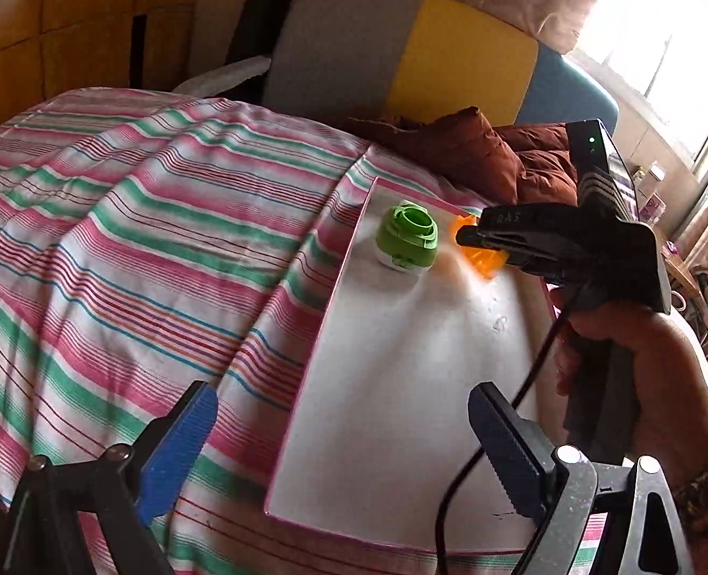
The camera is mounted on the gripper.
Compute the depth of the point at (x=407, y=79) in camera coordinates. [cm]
80.1

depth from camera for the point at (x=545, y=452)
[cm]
6.8

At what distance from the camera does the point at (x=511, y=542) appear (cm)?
13.9

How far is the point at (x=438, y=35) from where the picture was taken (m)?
0.716

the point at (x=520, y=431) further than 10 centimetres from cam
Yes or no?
no

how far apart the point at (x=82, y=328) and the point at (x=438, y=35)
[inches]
40.6

